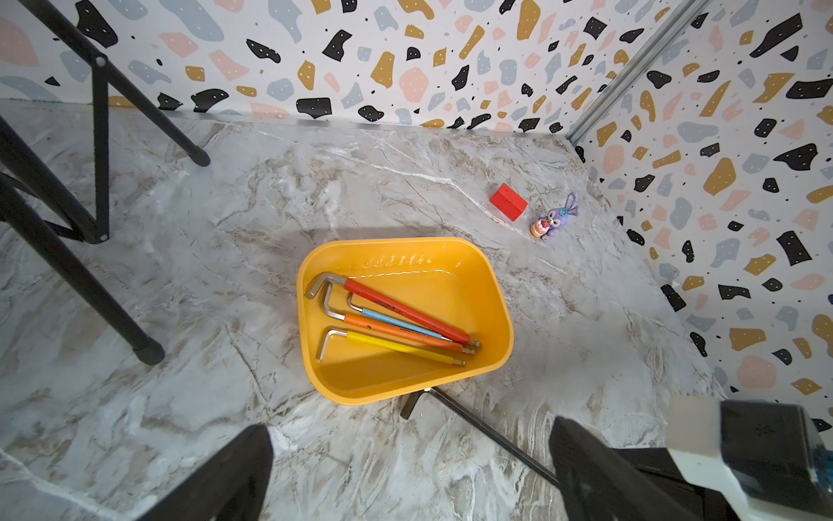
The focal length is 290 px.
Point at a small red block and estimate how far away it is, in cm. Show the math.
Pixel: (510, 203)
Opposite edges: (497, 192), (522, 213)
Size in the image = √((522 − 497)² + (213 − 192)²) = 33 px
Real size ≈ 5.6 cm
Distance = focal length × real size / size in the image = 290 × 5.6 / 33 = 49.2 cm
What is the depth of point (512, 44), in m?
0.509
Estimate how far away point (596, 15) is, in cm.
51.5
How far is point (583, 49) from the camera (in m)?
0.565
